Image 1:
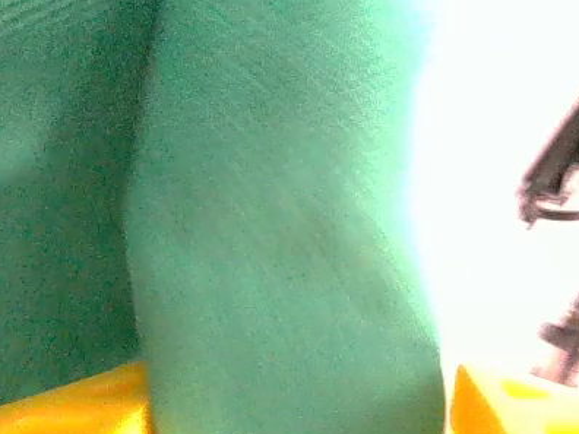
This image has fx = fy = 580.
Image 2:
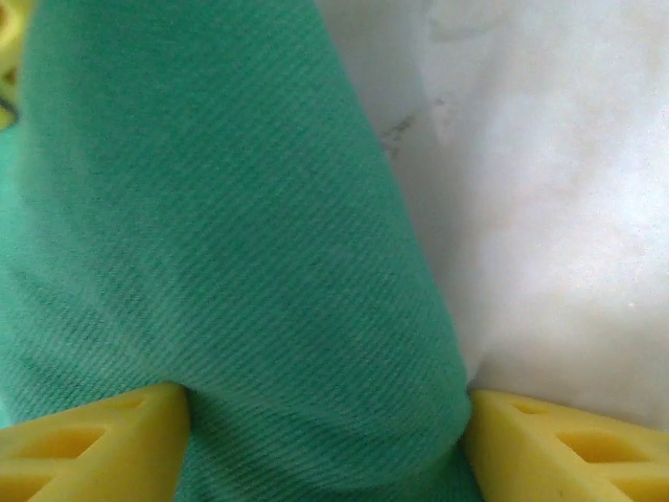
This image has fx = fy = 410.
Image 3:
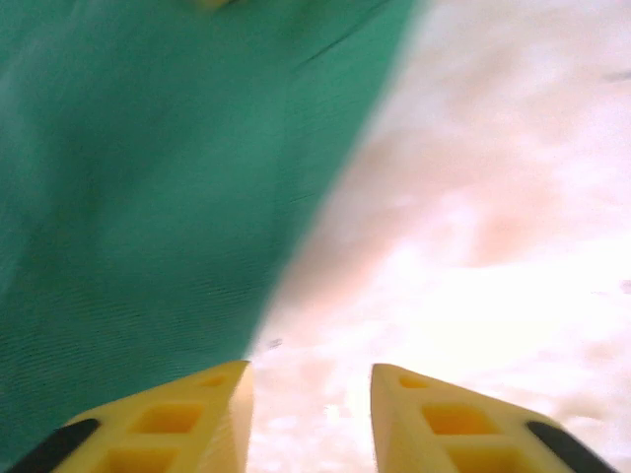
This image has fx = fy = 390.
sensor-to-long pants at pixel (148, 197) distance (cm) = 15
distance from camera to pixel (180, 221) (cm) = 16
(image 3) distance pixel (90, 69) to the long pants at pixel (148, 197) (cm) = 5
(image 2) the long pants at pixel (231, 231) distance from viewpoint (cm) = 7
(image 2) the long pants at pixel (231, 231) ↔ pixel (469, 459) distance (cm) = 7
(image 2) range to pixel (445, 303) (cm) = 9
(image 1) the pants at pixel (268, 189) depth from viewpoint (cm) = 8
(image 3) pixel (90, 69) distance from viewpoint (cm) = 15
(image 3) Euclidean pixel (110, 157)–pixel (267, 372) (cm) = 11
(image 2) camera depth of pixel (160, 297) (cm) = 8
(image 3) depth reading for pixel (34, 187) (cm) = 16
